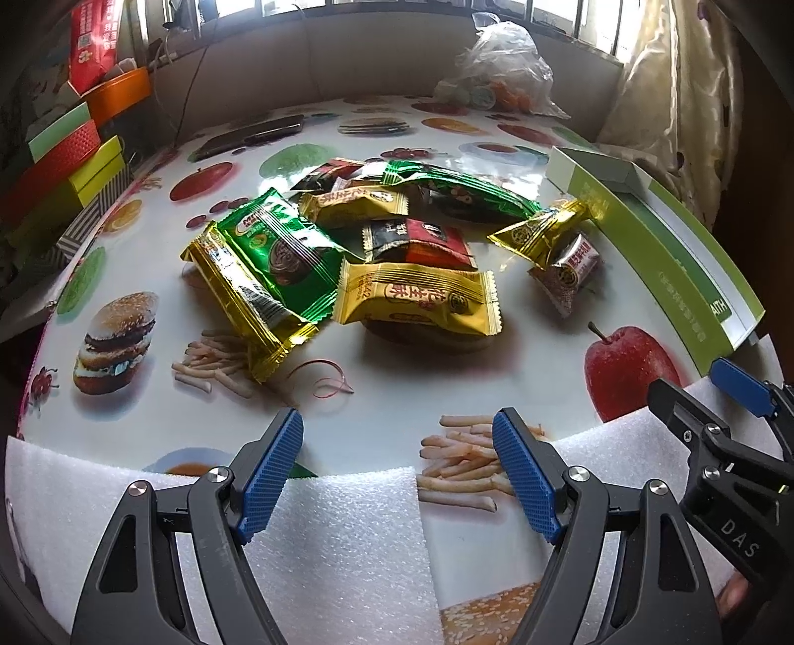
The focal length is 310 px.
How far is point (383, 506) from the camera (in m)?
0.102
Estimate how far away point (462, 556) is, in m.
0.093
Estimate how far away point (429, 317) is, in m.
0.140
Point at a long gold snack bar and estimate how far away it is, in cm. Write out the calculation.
Location: (453, 301)
Edge pixels: (338, 290), (497, 304)
Apparent span = sqrt((497 - 338)**2 + (304 - 290)**2) = 160 px
Real span ~ 7.9 cm
Distance = focal length * real span / apparent span = 310 * 7.9 / 160 = 15.3 cm
